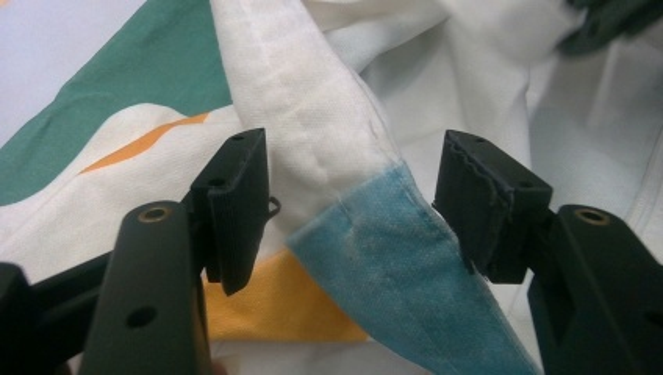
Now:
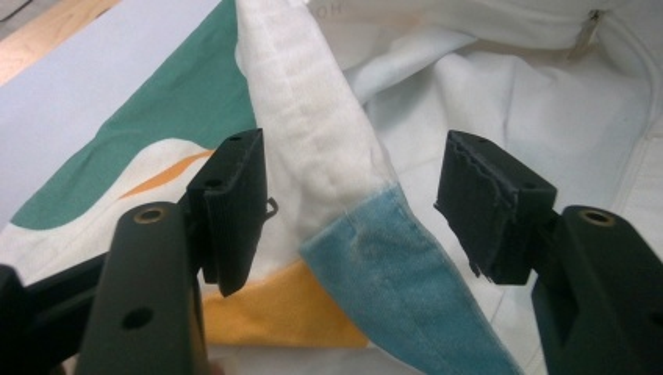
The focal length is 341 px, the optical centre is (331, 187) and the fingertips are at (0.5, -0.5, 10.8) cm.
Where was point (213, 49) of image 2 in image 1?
[192, 1]
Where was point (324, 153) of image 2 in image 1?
[310, 130]
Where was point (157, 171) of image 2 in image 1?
[128, 140]
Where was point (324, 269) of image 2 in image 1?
[315, 265]
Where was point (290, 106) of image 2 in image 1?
[267, 75]
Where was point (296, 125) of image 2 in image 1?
[274, 98]
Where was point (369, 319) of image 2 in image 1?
[369, 321]
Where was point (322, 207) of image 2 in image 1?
[310, 193]
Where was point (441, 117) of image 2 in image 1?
[452, 84]
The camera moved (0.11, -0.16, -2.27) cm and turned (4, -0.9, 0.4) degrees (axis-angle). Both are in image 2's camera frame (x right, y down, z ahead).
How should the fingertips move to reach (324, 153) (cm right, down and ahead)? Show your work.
Same point in image 1: (310, 130)
Lens distortion: too large to triangulate
Estimated depth ≈ 11.6 cm
Right of the camera = (x - centre x) × depth / focal length = (324 - 331) × 11.6 / 341 = -0.2 cm
Down from the camera = (y - centre y) × depth / focal length = (153 - 187) × 11.6 / 341 = -1.2 cm
From the fingertips = (right, down, depth) - fingertips = (-0.2, -1.2, 11.6) - (0.5, -0.5, 10.8) = (-0.7, -0.7, 0.8) cm
Is that point where the fingertips would close? maybe
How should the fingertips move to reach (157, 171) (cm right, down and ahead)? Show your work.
Same point in image 1: (128, 140)
Lens distortion: small
Corrected for the turn = (128, 140) rotated by (-4, 0.9, -0.4) degrees = (136, 166)
Parallax in x = 136 - 157 = -21 px
Pixels from centre = 136 - 331 = -195 px
Depth = (focal length × move right - pixels from centre × move ahead) / parallax = (341 × 0.11 - (-195) × (-2.27)) / (-21) = (37.51 - 442.65) / (-21) = -405.14 / (-21) = 19.3 cm
Right of the camera ≈ -10.0 cm
Down from the camera ≈ -1.0 cm
From the fingertips = (right, down, depth) - fingertips = (-10.0, -1.0, 19.3) - (0.5, -0.5, 10.8) = (-10.5, -0.5, 8.5) cm
Is that point where the fingertips would close? no
